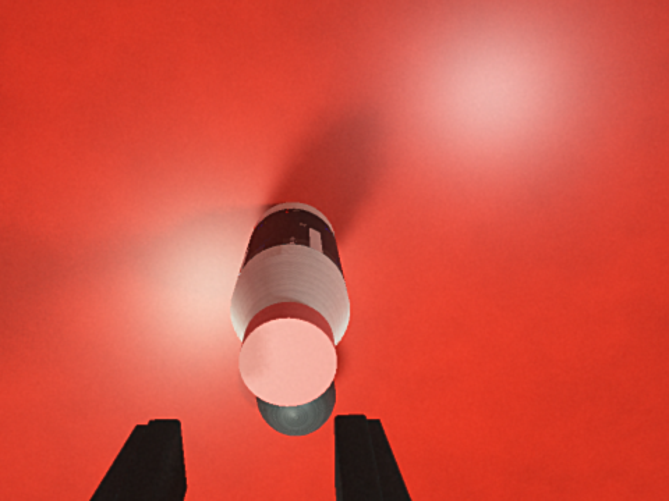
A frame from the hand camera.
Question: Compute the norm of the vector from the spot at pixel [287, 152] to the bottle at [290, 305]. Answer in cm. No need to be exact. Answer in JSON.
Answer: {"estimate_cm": 13}

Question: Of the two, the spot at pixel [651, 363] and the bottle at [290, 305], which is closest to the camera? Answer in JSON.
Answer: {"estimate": "bottle at [290, 305]"}

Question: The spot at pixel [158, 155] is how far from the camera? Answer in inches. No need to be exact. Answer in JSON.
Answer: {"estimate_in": 11}

